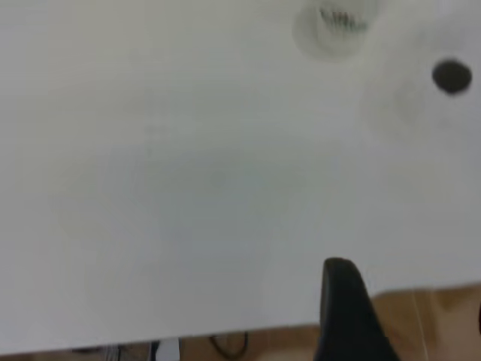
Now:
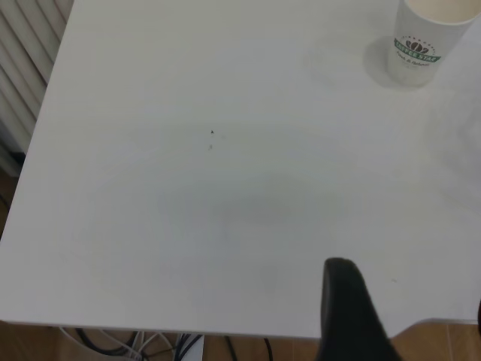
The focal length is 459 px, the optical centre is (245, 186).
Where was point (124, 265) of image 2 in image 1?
[80, 282]
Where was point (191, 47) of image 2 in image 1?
[114, 40]
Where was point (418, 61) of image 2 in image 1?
[347, 28]
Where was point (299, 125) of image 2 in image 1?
[238, 110]
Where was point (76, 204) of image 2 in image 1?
[18, 227]
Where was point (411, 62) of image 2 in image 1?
[340, 31]
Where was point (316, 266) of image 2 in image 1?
[273, 252]
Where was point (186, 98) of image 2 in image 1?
[117, 96]
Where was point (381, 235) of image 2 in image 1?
[332, 211]
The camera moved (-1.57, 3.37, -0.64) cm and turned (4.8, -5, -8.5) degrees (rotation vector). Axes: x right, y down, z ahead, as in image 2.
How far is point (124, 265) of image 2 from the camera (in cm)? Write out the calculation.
Same point in image 1: (80, 282)
Lens distortion: small
Corrected for the turn = (80, 282) rotated by (-4.8, 5, 8.5) degrees = (106, 297)
Disparity in y = 297 - 265 = 32 px
Pixels from centre = 297 - 186 = 111 px
Depth = (focal length · move down - pixels from centre · move ahead) / disparity = (459 · 3.37 - 111 · (-0.64)) / 32 = (1546.83 - (-71.04)) / 32 = 1617.87 / 32 = 50.6 cm
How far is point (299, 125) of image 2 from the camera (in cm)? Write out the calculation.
Same point in image 1: (238, 110)
Lens distortion: small
Corrected for the turn = (238, 110) rotated by (-4.8, 5, 8.5) degrees = (286, 152)
Disparity in y = 152 - 125 = 27 px
Pixels from centre = 152 - 186 = -34 px
Depth = (focal length · move down - pixels from centre · move ahead) / disparity = (459 · 3.37 - (-34) · (-0.64)) / 27 = (1546.83 - 21.76) / 27 = 1525.07 / 27 = 56.5 cm
